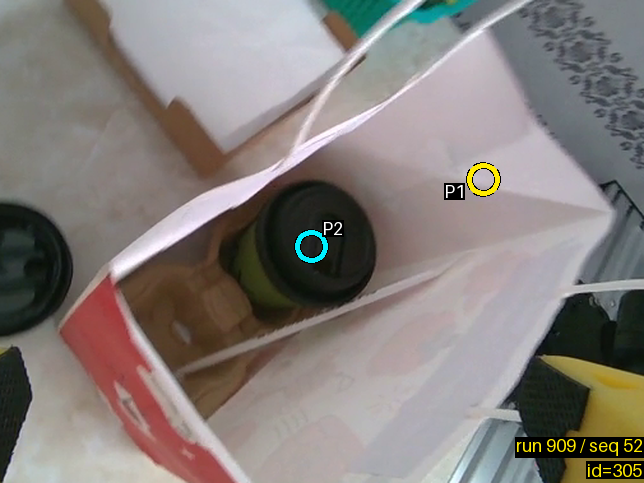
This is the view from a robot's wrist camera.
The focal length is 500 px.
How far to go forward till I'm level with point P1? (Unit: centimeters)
Roughly 18.7 centimeters.
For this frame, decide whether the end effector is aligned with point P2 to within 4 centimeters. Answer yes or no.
No.
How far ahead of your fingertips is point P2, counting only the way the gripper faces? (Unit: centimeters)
Roughly 21.2 centimeters.
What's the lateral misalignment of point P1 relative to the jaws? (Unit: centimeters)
Right 11.7 centimeters.
